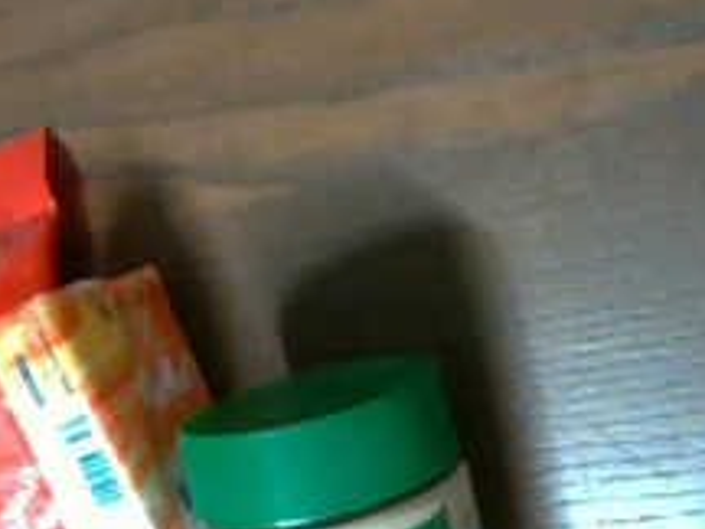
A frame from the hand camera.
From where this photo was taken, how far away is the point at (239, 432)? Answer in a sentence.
The point at (239, 432) is at a depth of 24 centimeters.
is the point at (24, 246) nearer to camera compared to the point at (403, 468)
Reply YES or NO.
NO.
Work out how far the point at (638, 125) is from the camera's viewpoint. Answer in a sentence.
The camera sees the point at (638, 125) at a depth of 25 centimeters.
